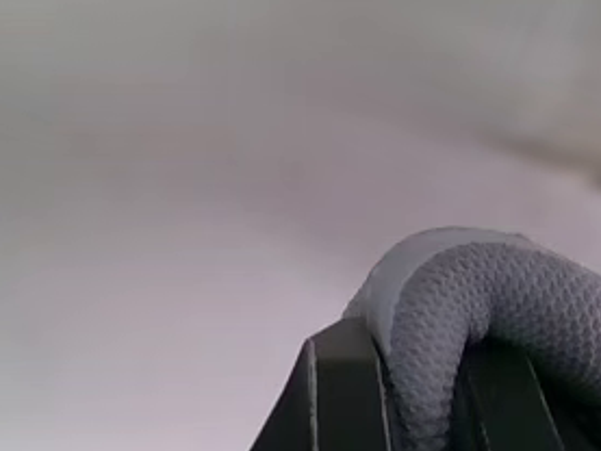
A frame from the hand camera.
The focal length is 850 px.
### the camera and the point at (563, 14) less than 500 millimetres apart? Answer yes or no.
yes

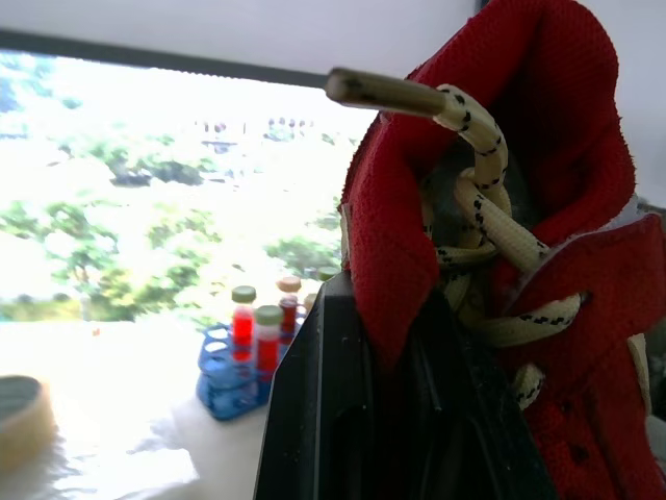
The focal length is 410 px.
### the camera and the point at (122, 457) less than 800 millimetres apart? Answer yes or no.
yes

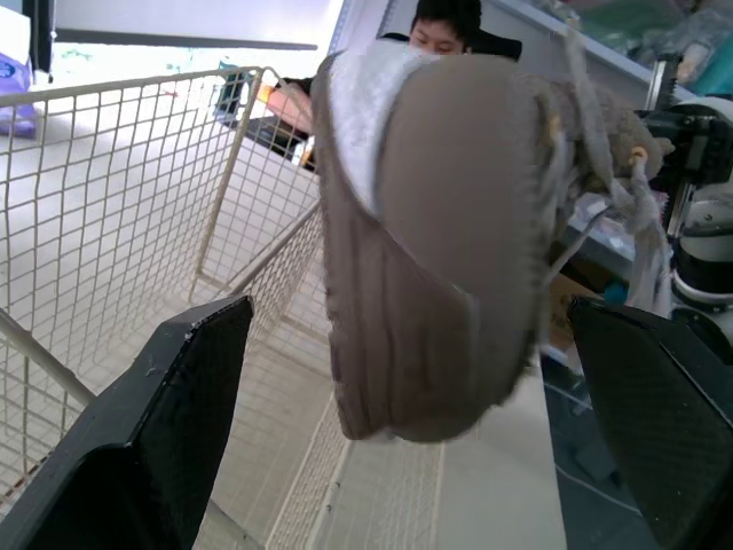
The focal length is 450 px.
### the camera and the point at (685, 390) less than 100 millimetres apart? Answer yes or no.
yes

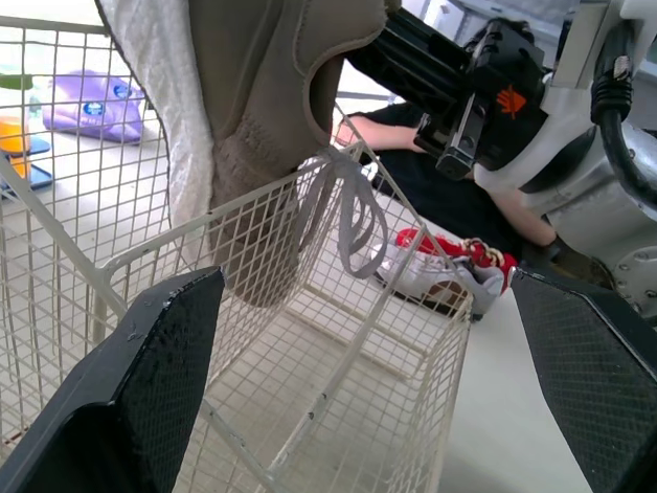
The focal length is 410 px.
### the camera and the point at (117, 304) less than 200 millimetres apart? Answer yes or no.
yes

